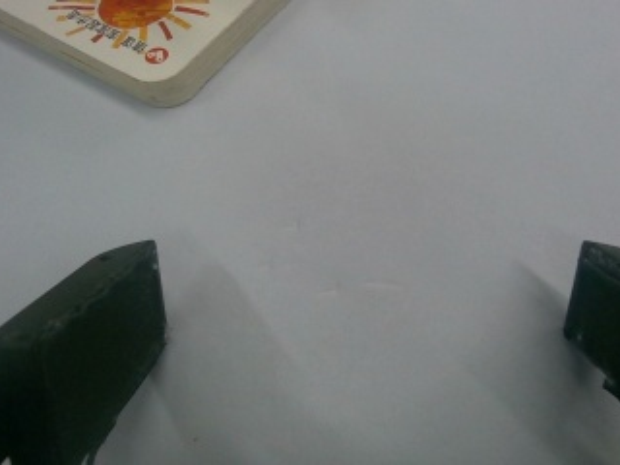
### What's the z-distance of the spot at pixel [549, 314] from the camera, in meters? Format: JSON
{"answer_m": 0.096}

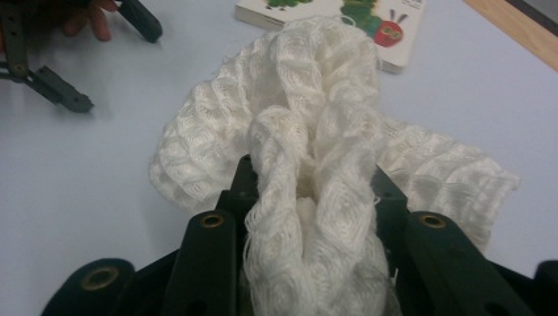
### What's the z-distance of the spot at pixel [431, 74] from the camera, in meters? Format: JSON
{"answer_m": 0.280}

